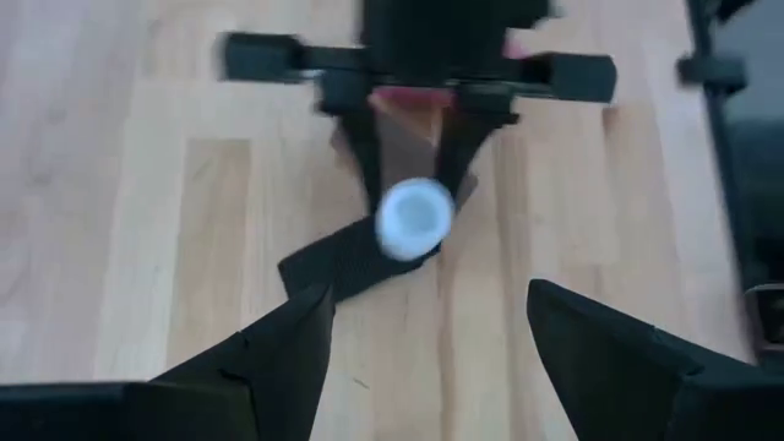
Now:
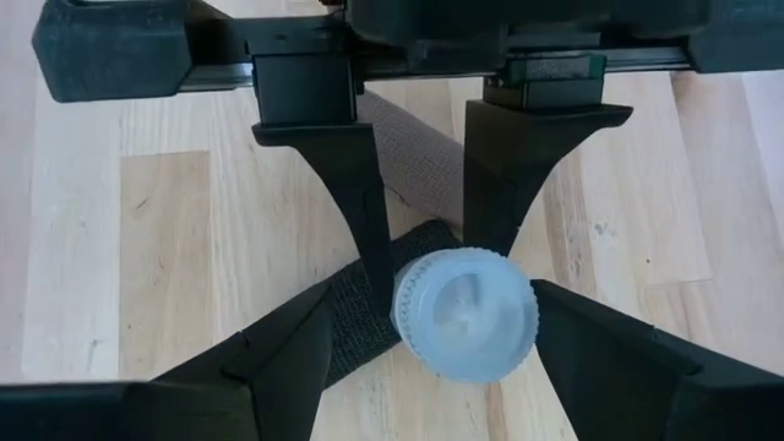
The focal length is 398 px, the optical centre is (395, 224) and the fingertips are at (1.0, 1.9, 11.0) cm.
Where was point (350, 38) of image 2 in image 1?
[369, 63]
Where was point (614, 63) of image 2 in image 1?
[518, 90]
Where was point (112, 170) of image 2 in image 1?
[182, 146]
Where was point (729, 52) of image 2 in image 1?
[569, 86]
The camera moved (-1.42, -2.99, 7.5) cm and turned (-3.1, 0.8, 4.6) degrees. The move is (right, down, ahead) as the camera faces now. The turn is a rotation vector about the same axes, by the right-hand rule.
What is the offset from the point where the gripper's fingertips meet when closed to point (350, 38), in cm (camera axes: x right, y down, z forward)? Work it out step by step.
Match in image 1: (369, 63)
Lens distortion: small
Without the rotation = (369, 63) rotated by (3.1, -0.8, -4.6) degrees = (349, 40)
Shift in y = 40 - 38 = 2 px, too small to triangulate
Estimated depth: about 10.0 cm
Right of the camera = (x - centre x) * depth / focal length = (350 - 395) * 10.0 / 398 = -1.1 cm
Down from the camera = (y - centre y) * depth / focal length = (38 - 224) * 10.0 / 398 = -4.7 cm
From the fingertips = (right, down, depth) - fingertips = (-1.1, -4.7, 10.0) - (1.0, 1.9, 11.0) = (-2.1, -6.6, -1.0) cm
Between the fingers? no
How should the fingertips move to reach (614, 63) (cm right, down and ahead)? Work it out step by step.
Match in image 1: (518, 90)
Lens distortion: small
Without the rotation = (518, 90) rotated by (3.1, -0.8, -4.6) degrees = (502, 57)
Shift in x = 502 - 614 = -112 px
Pixels from centre = 502 - 395 = 107 px
Depth = (focal length * move right - pixels from centre * move ahead) / shift = (398 * (-1.42) - 107 * 7.5) / (-112) = (-565.16 - 802.5) / (-112) = -1367.66 / (-112) = 12.2 cm
Right of the camera = (x - centre x) * depth / focal length = (614 - 395) * 12.2 / 398 = 6.7 cm
Down from the camera = (y - centre y) * depth / focal length = (63 - 224) * 12.2 / 398 = -4.9 cm
From the fingertips = (right, down, depth) - fingertips = (6.7, -4.9, 12.2) - (1.0, 1.9, 11.0) = (5.7, -6.8, 1.2) cm
Between the fingers? no
